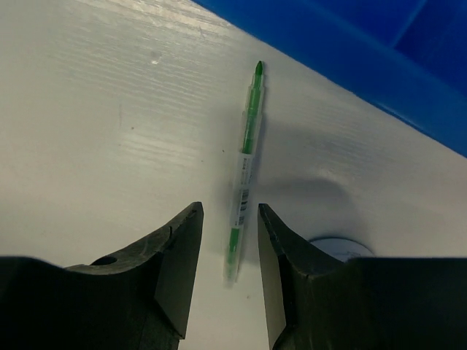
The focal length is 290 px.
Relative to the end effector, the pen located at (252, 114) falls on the right.
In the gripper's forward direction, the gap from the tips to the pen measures 37 mm.
